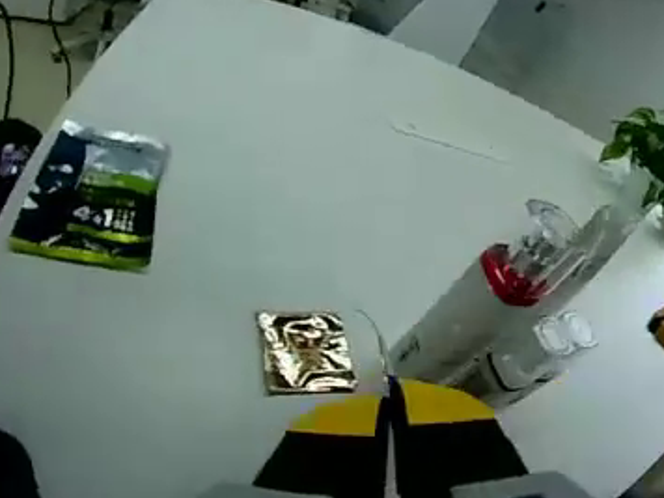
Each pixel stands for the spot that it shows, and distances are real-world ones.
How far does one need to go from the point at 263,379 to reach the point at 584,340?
0.659 feet

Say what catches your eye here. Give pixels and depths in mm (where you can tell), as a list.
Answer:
- large white table (282,150): 430 mm
- potted plant (661,153): 795 mm
- green-and-black printed pouch (96,198): 278 mm
- gold foil packet (303,351): 269 mm
- clear bottle (513,290)

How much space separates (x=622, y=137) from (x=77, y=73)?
92.02 inches

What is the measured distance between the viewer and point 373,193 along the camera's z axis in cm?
43.9

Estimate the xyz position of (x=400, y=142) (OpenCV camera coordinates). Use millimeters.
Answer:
(99, -156, 556)

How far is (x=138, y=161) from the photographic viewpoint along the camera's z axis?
0.32 metres

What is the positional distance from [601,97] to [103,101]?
310.3 cm

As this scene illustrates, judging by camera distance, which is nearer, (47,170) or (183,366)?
(183,366)

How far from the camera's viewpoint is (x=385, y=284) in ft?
1.14

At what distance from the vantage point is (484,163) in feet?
2.08

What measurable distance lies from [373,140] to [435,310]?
1.117ft

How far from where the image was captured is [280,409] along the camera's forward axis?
0.23 meters

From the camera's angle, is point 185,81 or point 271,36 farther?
point 271,36

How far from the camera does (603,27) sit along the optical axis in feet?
7.12

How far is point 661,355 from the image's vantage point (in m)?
0.45

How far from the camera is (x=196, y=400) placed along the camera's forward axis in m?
0.22

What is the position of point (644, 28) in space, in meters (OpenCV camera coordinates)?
(2.278, -1.585, 1.866)
